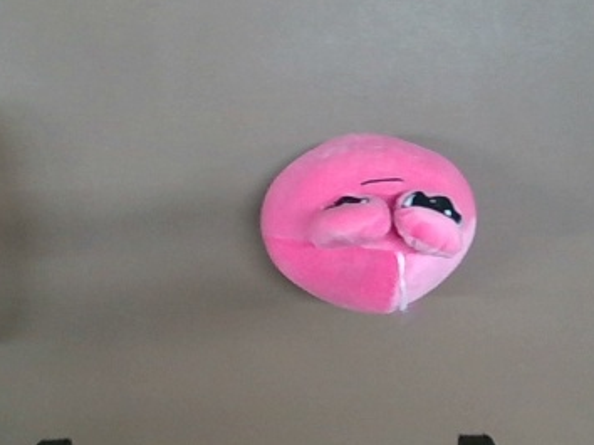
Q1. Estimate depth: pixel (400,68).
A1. About 61.6 cm.

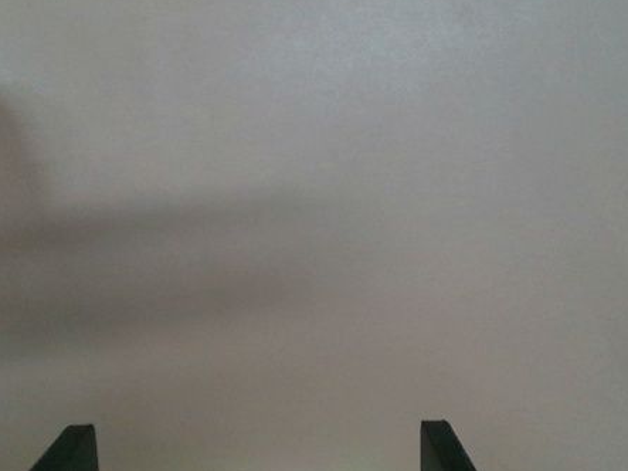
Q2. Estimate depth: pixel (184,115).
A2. About 61.8 cm.

